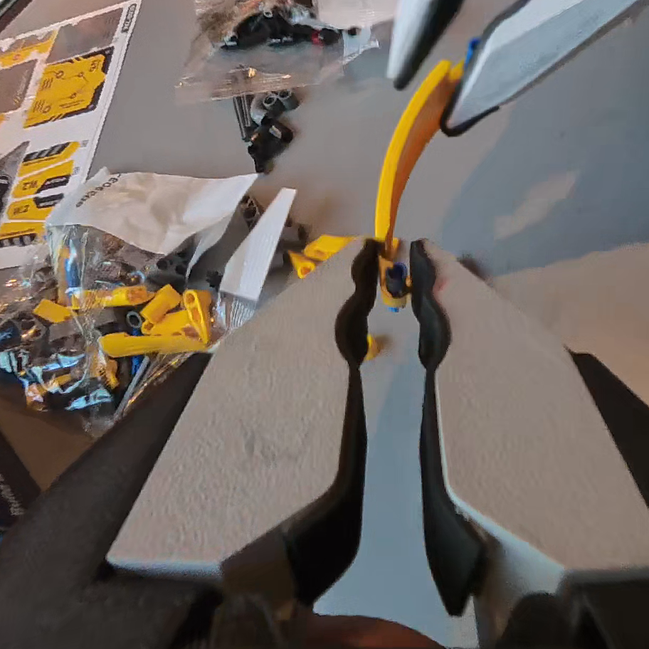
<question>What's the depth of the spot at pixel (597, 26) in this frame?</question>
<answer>About 123 mm</answer>
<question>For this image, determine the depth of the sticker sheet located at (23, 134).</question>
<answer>About 362 mm</answer>
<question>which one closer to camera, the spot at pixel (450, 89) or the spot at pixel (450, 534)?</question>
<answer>The spot at pixel (450, 534)</answer>
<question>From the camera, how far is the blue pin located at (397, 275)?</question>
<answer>About 132 mm</answer>
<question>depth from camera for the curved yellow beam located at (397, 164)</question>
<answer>About 132 mm</answer>
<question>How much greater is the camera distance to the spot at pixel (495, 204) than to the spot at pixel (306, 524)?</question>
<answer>About 139 mm</answer>
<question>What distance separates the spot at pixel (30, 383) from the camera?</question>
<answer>About 253 mm</answer>
